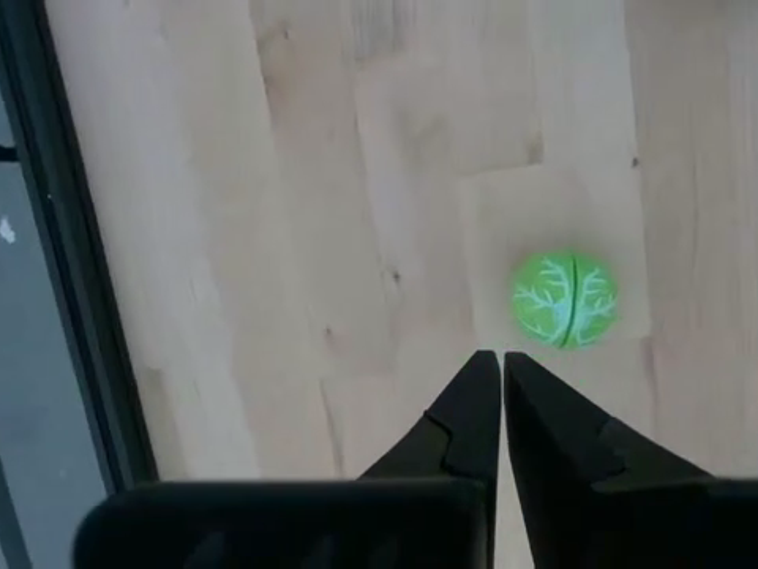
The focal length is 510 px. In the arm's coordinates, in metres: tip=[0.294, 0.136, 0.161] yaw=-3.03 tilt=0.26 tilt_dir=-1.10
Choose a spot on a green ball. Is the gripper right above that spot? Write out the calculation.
Green ball: pixel (564, 283)
Going straight down, the gripper lands at: (506, 298)
Error right in the image ≈ 0.026 m
Error up in the image ≈ 0.008 m
Image right, in the arm's axes = (cos(yaw), sin(yaw)) = (cos(-3.03), sin(-3.03)) = (-0.994, -0.111)
Image up, in the arm's axes = (-sin(yaw), cos(yaw)) = (0.111, -0.994)
Move = error right × image right + error up × image up = 0.026 × (-0.994, -0.111) + 0.008 × (0.111, -0.994) = (-0.025, -0.011) m
Goal = tip + move = (0.294, 0.136) + (-0.025, -0.011) = (0.269, 0.125) m
Length of the move = √((-0.025)² + (-0.011)²) = 0.027 m
Lined up (within 0.02 m)? 0.027 ≥ 0.02, so no
